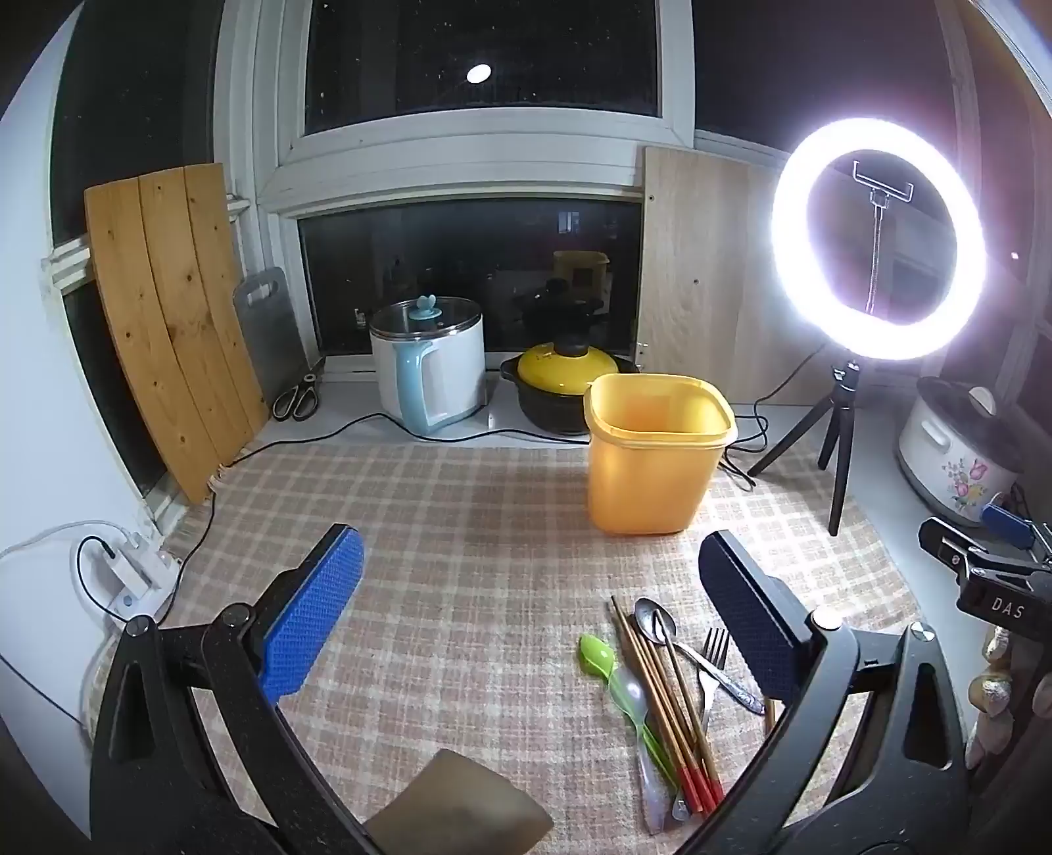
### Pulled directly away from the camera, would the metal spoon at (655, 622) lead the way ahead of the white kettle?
No.

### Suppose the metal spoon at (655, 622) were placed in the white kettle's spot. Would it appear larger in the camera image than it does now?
No.

